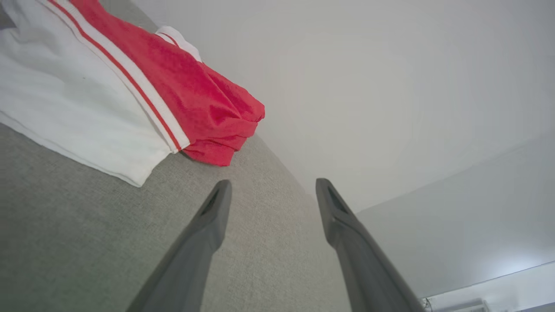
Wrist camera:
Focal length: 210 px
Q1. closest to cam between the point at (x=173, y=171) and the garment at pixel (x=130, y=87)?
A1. the garment at pixel (x=130, y=87)

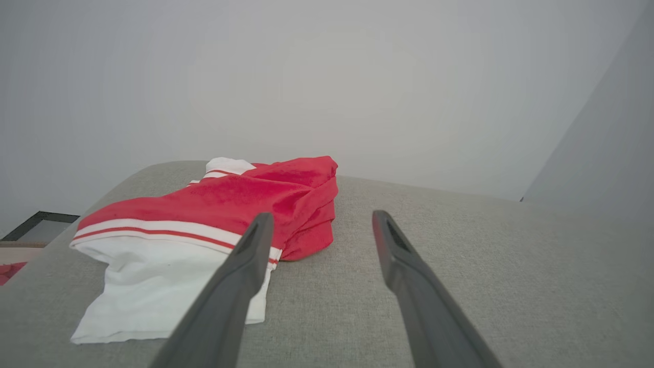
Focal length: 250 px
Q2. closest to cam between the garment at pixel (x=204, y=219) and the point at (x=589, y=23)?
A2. the garment at pixel (x=204, y=219)

